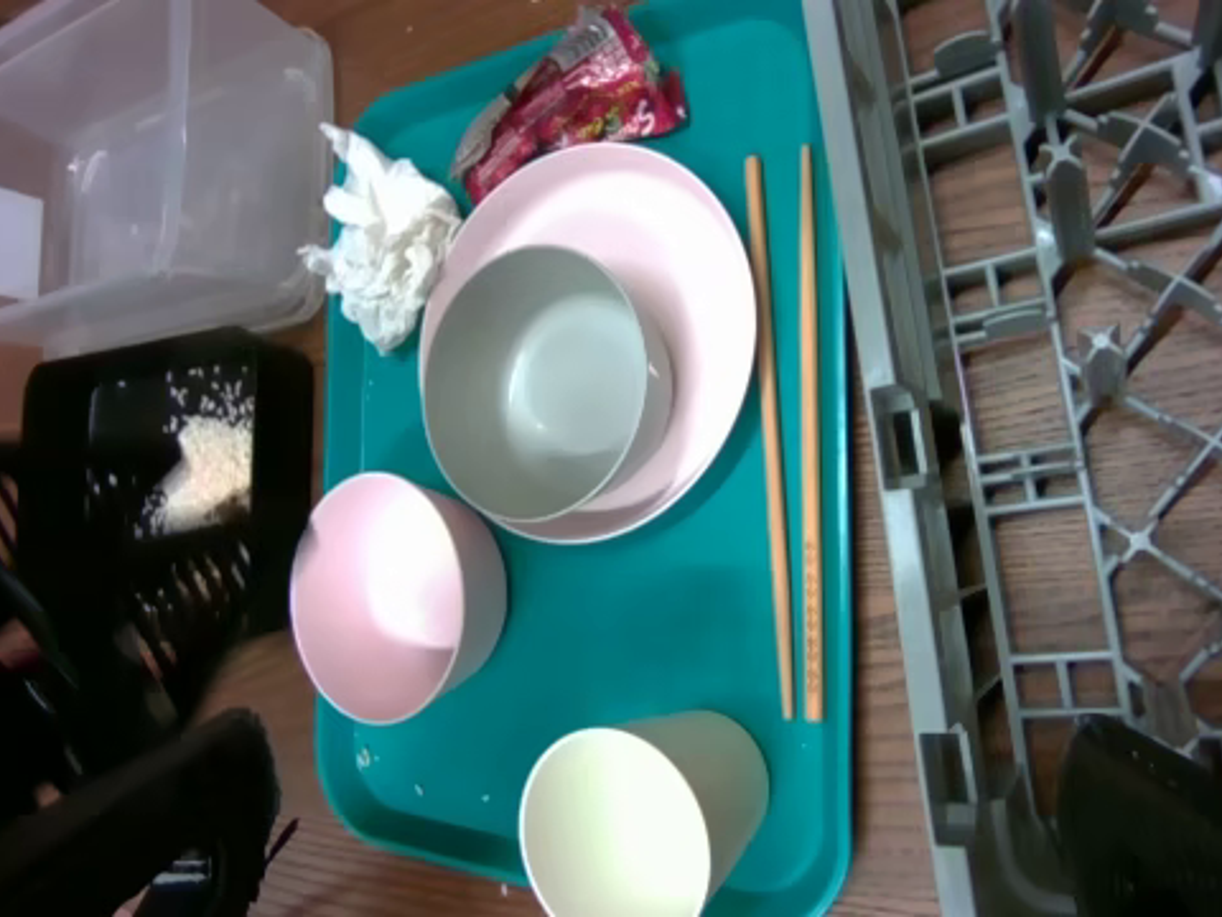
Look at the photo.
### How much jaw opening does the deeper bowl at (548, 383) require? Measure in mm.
113 mm

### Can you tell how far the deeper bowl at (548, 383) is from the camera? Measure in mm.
402 mm

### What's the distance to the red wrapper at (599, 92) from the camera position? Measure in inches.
14.9 in

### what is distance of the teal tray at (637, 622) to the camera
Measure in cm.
37.8 cm

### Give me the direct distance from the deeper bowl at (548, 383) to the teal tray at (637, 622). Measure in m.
0.122 m

